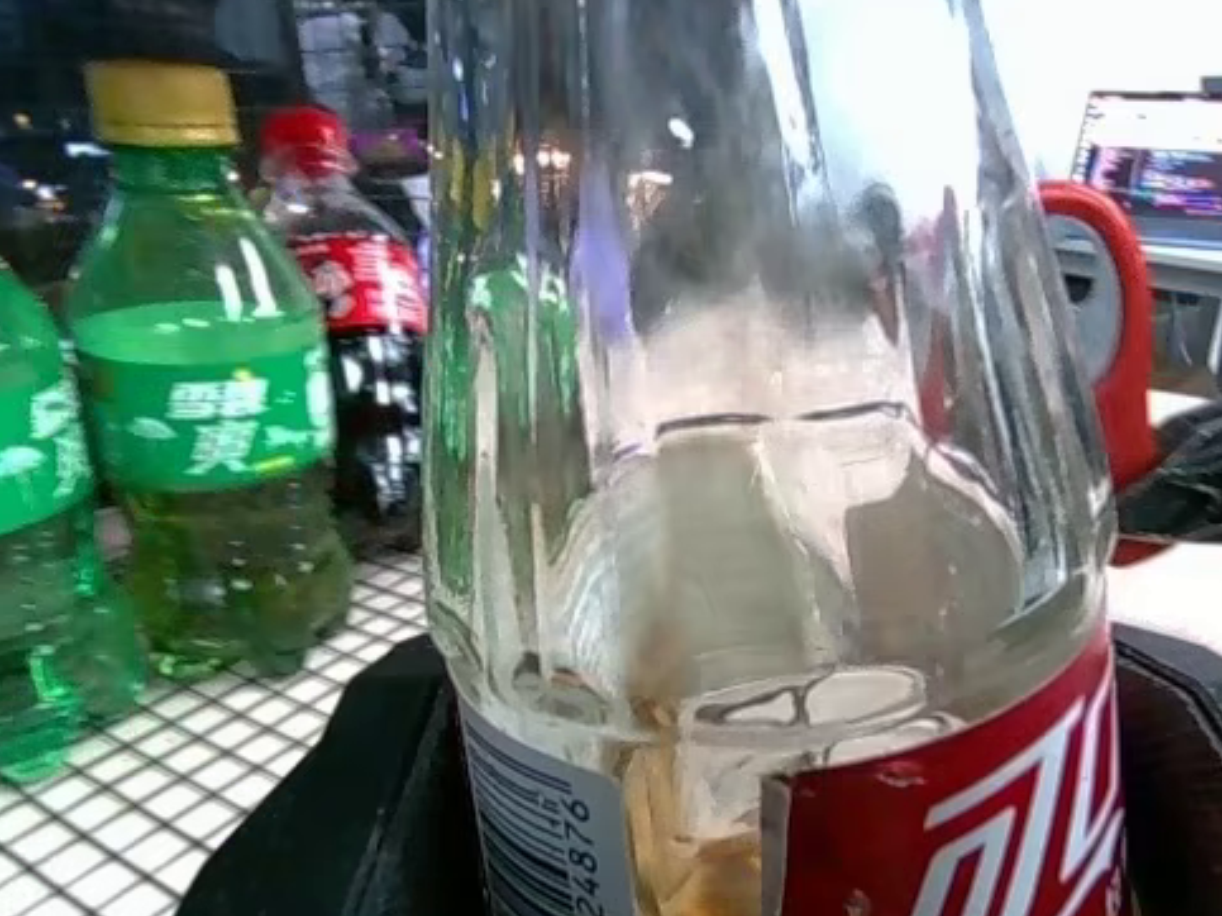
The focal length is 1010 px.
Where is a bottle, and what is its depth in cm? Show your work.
Position in the image: (198, 327)
Opposite edges: (145, 61), (265, 675)
Size in the image = √((265 - 145)² + (675 - 61)²) = 626 px
Physical size ≈ 16.5 cm
Distance = focal length · physical size / size in the image = 1010 · 16.5 / 626 = 26.6 cm
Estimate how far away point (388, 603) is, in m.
0.343
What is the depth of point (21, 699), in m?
0.250
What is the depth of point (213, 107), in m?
0.245
